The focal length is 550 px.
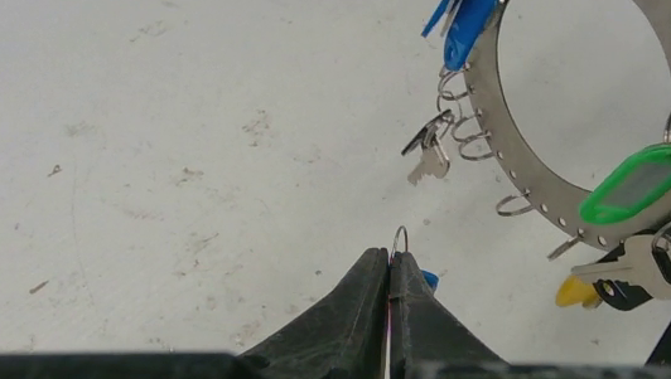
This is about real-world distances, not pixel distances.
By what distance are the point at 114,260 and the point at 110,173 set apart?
0.073 m

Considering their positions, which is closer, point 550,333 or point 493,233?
point 550,333

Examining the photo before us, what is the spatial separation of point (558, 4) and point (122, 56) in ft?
1.431

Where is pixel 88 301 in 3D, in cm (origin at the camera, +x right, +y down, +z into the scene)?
(-16.2, 7.5, 38.6)

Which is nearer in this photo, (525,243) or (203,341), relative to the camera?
(203,341)

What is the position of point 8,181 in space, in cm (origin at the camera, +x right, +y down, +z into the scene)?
(-23.5, -0.5, 43.0)

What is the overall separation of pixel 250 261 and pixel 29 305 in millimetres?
142

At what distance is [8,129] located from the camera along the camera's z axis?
17.84 inches

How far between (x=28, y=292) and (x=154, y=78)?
0.196 m

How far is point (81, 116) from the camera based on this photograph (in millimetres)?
463

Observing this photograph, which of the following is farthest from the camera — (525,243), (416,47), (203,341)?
(416,47)

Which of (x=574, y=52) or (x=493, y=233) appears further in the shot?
(x=574, y=52)

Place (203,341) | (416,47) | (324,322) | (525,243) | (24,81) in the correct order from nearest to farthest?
(324,322), (203,341), (525,243), (24,81), (416,47)

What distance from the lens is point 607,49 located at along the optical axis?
53.6 cm

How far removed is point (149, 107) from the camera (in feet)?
1.542

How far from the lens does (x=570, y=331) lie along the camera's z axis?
1.257ft

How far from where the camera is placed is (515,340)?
1.244 ft

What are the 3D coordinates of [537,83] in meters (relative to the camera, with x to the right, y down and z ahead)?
(0.196, -0.102, 0.507)

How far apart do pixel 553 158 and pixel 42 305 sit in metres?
0.406

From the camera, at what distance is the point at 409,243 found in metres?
0.416

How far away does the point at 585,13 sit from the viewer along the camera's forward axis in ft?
1.847

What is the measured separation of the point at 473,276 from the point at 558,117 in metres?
0.188

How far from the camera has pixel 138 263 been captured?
40.1 centimetres
